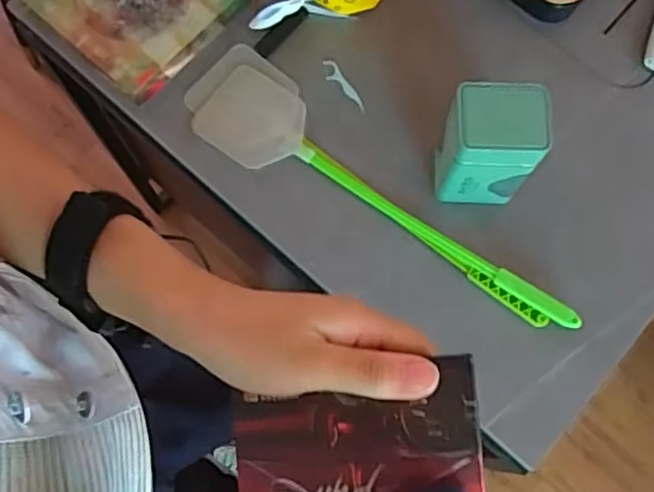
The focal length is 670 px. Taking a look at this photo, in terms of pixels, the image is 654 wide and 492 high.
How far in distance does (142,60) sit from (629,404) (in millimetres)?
1331

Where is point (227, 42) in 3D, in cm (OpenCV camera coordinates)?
(-12.1, -24.7, 81.3)

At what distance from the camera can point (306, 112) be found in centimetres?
79.5

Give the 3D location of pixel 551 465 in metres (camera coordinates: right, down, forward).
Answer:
(0.507, 0.495, 1.509)

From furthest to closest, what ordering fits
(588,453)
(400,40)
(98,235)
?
(588,453)
(400,40)
(98,235)

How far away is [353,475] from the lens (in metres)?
0.311

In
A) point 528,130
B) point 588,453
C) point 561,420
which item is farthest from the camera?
point 588,453

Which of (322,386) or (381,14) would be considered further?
(381,14)

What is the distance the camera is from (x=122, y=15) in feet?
2.681

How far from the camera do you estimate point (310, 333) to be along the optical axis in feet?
0.974

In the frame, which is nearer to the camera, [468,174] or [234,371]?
[234,371]

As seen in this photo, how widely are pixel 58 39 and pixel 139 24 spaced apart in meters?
0.098

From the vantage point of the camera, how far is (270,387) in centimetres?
29.8

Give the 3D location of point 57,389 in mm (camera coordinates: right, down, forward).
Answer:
(-139, 74, 344)

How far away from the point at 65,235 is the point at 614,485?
149.7 centimetres

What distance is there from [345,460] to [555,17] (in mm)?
699

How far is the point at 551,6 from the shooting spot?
2.705 feet

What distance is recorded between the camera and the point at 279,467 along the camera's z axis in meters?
0.318

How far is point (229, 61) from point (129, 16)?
5.41 inches

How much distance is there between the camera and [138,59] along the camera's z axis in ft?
2.583

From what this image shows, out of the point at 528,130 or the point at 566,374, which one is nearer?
the point at 528,130

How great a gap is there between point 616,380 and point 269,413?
4.789ft

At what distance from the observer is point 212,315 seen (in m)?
0.297
